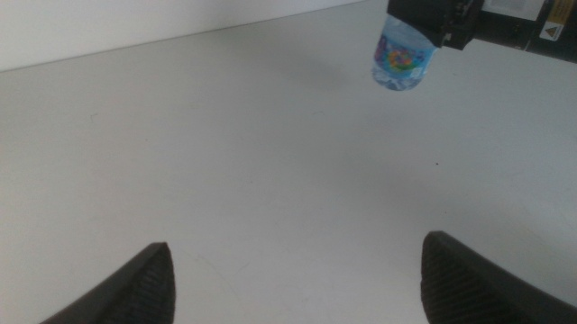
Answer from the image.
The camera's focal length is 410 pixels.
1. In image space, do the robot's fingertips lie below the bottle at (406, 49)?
Yes.
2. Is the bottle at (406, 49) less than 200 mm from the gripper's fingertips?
No.
